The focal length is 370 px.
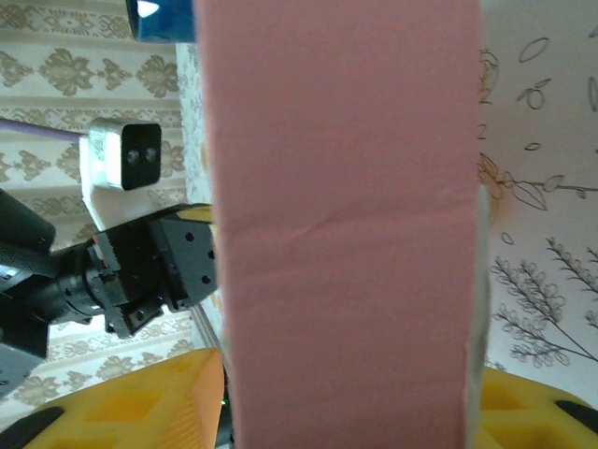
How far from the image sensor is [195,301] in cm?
22.8

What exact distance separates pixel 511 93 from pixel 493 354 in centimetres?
8.9

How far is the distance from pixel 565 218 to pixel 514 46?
0.053 m

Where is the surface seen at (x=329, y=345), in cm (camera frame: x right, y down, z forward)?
(0.4, 1.8, 5.4)

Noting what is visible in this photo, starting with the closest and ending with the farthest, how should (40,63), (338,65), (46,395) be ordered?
(338,65) → (40,63) → (46,395)

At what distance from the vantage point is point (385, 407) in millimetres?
56

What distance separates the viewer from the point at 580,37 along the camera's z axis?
0.094 metres

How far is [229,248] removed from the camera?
0.051 metres

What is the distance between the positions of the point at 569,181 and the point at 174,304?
217 millimetres

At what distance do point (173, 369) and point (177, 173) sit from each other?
2.104ft

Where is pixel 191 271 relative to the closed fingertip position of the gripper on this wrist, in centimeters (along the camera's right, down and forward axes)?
(-6.9, -0.7, 12.9)

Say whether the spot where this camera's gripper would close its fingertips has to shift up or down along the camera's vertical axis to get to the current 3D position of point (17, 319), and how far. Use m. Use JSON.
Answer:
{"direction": "down", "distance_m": 0.031}

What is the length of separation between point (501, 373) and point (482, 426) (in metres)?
0.018

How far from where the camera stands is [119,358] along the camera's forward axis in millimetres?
733

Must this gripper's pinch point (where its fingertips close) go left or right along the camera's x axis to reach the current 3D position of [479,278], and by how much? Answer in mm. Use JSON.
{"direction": "right", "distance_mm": 26}

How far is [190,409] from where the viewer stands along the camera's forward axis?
0.218 ft

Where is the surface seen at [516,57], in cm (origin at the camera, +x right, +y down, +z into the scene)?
(6.5, -5.0, 10.9)

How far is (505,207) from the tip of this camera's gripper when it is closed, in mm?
81

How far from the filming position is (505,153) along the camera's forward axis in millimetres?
116

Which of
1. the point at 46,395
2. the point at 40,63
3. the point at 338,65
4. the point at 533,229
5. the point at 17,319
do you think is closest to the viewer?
the point at 338,65

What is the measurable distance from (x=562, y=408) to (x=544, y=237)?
6.2 cm

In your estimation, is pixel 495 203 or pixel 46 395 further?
pixel 46 395

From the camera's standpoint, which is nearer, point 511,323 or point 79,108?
point 511,323

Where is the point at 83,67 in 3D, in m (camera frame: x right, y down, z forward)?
(-0.345, -0.247, 0.571)

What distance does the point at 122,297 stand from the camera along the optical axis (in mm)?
210

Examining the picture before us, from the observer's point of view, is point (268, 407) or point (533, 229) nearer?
point (268, 407)

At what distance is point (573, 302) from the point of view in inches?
4.07
